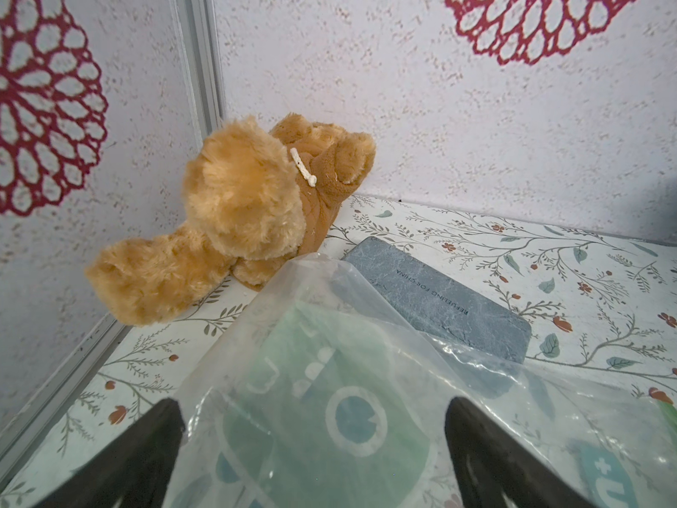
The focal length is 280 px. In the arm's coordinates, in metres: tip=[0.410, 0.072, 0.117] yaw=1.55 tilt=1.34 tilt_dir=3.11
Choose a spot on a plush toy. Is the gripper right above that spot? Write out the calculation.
Plush toy: at (265, 186)
Spot straight below the gripper: (314, 499)
Error right in the image ≈ -0.028 m
Error up in the image ≈ 0.087 m
Image right, in the arm's axes = (cos(yaw), sin(yaw)) = (cos(1.55), sin(1.55)) = (0.021, 1.000)
Image up, in the arm's axes = (-sin(yaw), cos(yaw)) = (-1.000, 0.021)
Move = error right · image right + error up · image up = -0.028 · (0.021, 1.000) + 0.087 · (-1.000, 0.021) = (-0.088, -0.026) m
Goal = tip + move = (0.410, 0.072) + (-0.088, -0.026) = (0.322, 0.046) m
Length of the move = √((-0.088)² + (-0.026)²) = 0.092 m
Lined up (within 0.02 m)? 0.092 ≥ 0.02, so no
